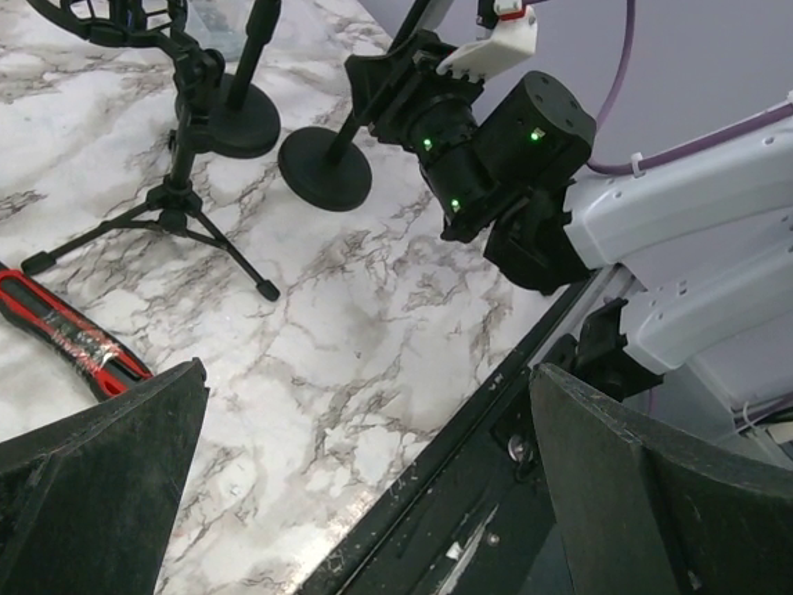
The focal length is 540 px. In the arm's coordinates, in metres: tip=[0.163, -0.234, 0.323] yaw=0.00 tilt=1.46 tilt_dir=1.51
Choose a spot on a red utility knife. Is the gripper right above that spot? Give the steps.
Red utility knife: at (111, 370)
Going straight down, the gripper lands at: (176, 545)
Error right in the image ≈ -0.073 m
Error up in the image ≈ 0.111 m
Image right, in the arm's axes = (cos(yaw), sin(yaw)) = (cos(0.00), sin(0.00)) = (1.000, 0.000)
Image up, in the arm's axes = (-sin(yaw), cos(yaw)) = (0.000, 1.000)
Move = error right × image right + error up × image up = -0.073 × (1.000, 0.000) + 0.111 × (0.000, 1.000) = (-0.073, 0.111) m
Goal = tip + move = (0.163, -0.234) + (-0.073, 0.111) = (0.090, -0.123) m
Distance to move = √((-0.073)² + 0.111²) = 0.133 m
Lined up (within 0.02 m)? 0.133 ≥ 0.02, so no
